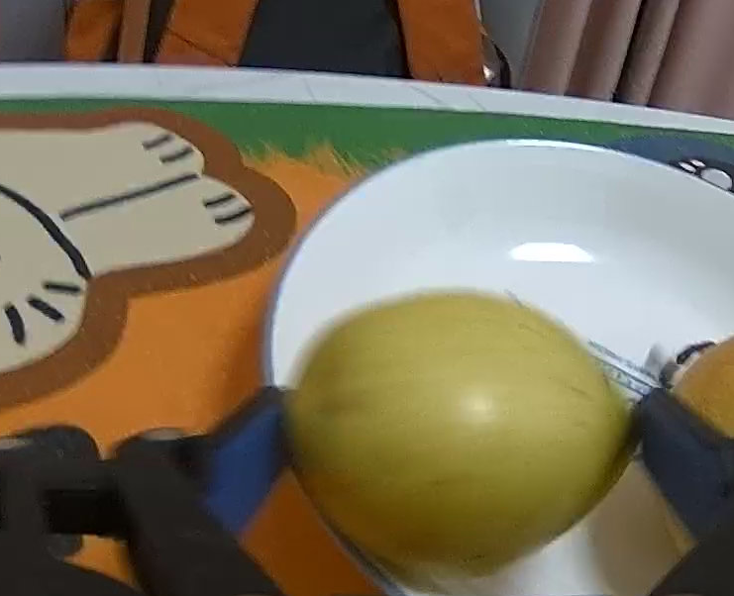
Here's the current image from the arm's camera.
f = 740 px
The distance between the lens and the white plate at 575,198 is 0.268 metres.
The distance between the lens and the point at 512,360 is 0.122 metres.
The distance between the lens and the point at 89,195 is 0.289 metres.
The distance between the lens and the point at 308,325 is 0.204 metres.
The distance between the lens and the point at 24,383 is 0.221 metres.
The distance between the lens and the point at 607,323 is 0.252 metres.
